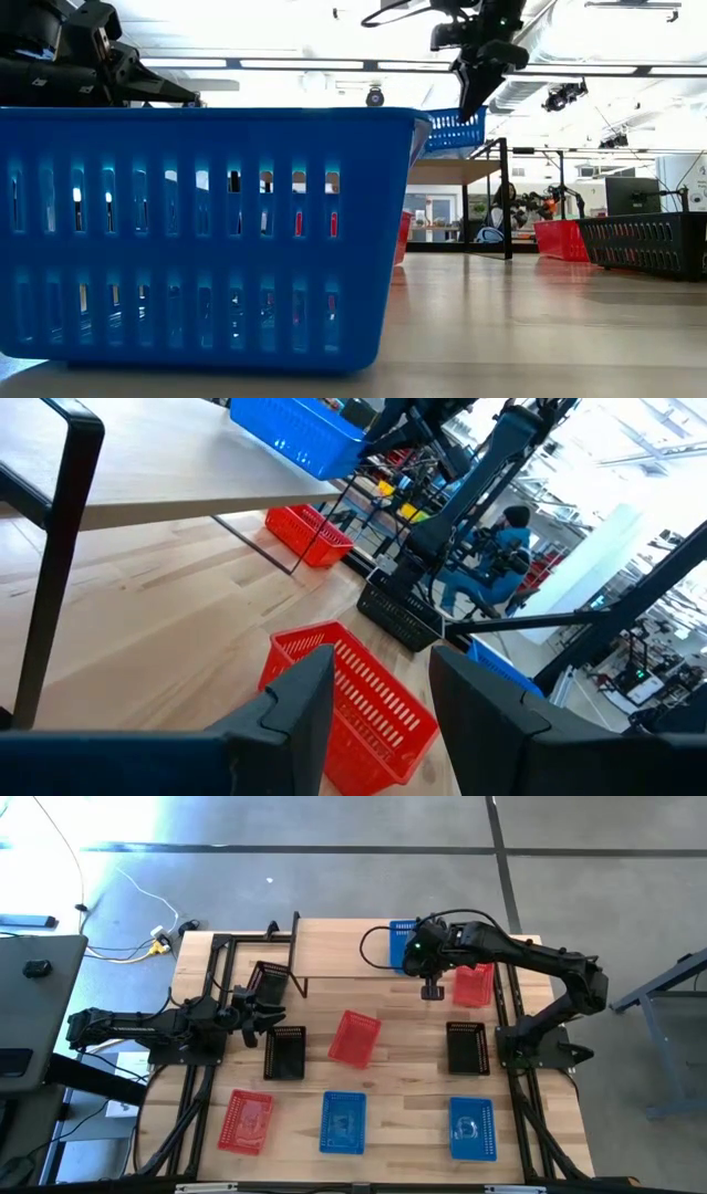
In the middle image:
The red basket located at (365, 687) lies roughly 28 cm from the fingertips.
